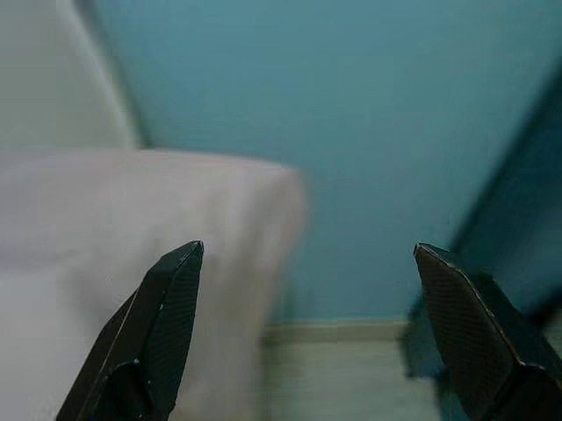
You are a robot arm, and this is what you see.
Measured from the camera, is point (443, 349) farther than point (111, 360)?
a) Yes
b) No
a)
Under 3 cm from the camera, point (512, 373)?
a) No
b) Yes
a)
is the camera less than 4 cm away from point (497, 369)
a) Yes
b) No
b)
